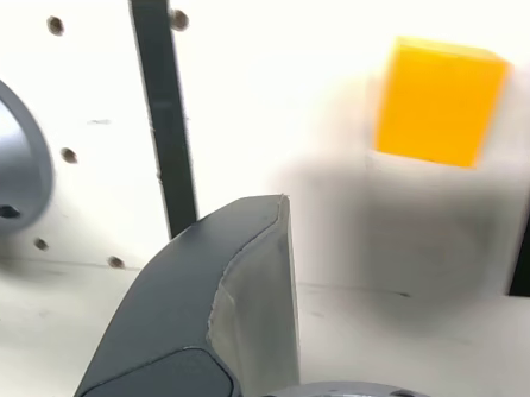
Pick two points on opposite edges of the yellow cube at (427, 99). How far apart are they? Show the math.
Physical size ≈ 4.1 cm
Edges: (383, 91), (493, 113)
Size in the image = sqrt((493 - 383)^2 + (113 - 91)^2) = 112 px
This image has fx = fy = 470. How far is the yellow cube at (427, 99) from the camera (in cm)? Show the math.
Distance = focal length * physical size / size in the image = 470 * 4.1 / 112 = 17.2 cm
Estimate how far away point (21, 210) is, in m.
0.266
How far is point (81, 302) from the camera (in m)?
0.313
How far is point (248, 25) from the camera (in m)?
0.209
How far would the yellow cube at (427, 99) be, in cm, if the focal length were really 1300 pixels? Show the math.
Distance = focal length * physical size / size in the image = 1300 * 4.1 / 112 = 47.6 cm
